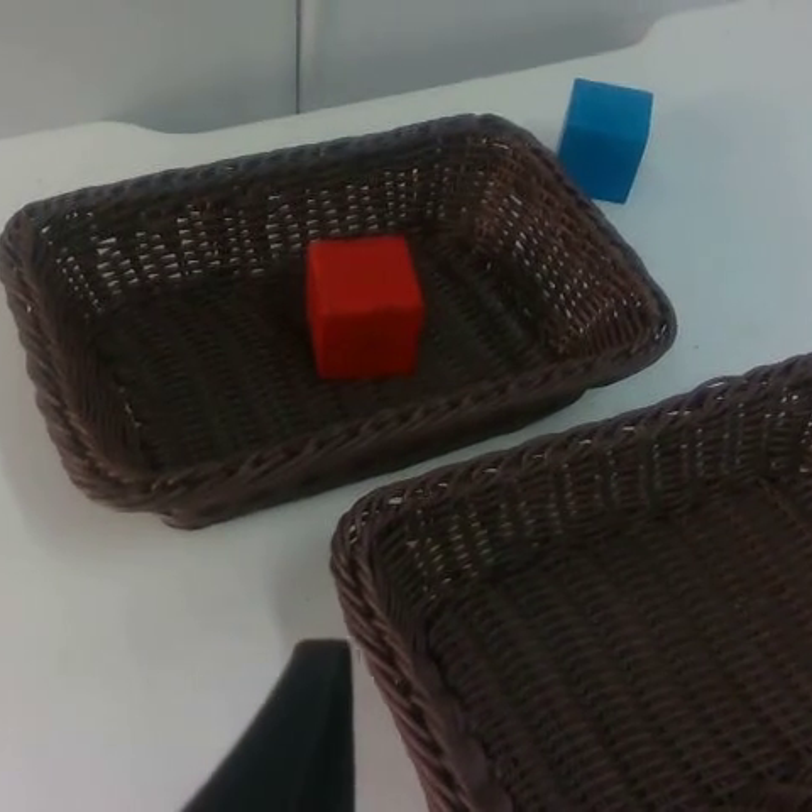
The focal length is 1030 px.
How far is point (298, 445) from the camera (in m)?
0.43
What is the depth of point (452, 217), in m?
0.60
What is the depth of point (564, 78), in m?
0.73
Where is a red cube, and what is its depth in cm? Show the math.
Position in the image: (364, 296)
Edge pixels: (365, 239), (365, 378)
Size in pixels = 378 - 239 = 139 px
Real size ~ 6.8 cm
Distance = focal length * real size / size in pixels = 1030 * 6.8 / 139 = 50.4 cm
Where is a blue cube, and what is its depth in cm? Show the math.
Position in the image: (608, 119)
Edge pixels: (564, 131), (643, 150)
Size in pixels = sqrt((643 - 564)**2 + (150 - 131)**2) = 81 px
Real size ~ 4.8 cm
Distance = focal length * real size / size in pixels = 1030 * 4.8 / 81 = 61.0 cm
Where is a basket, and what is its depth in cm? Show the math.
Position in the image: (154, 288)
Edge pixels: (37, 388), (603, 220)
Size in pixels = sqrt((603 - 37)**2 + (388 - 220)**2) = 590 px
Real size ~ 29.3 cm
Distance = focal length * real size / size in pixels = 1030 * 29.3 / 590 = 51.2 cm
